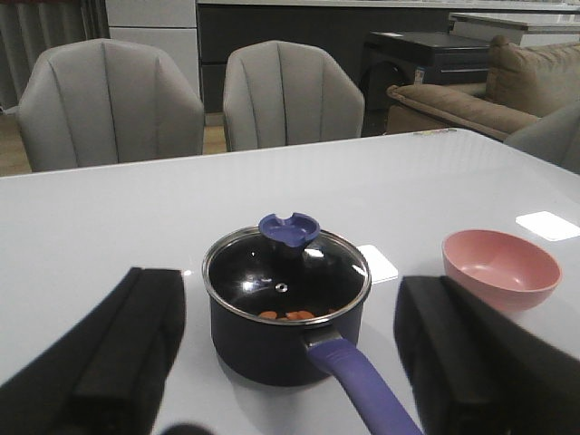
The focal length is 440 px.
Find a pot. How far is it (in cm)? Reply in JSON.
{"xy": [282, 340], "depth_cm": 39.2}
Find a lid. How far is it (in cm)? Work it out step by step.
Pixel: (285, 276)
Edges: (203, 272), (367, 266)
Size in the image = √((367 - 203)² + (272 - 266)²) = 164 px
Actual size ≈ 16.8 cm
Depth = focal length · actual size / size in the image = 440 · 16.8 / 164 = 45.1 cm
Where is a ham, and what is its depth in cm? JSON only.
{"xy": [288, 315], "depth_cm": 40.0}
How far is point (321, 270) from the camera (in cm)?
44.4
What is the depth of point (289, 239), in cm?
42.1
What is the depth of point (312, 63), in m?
1.47
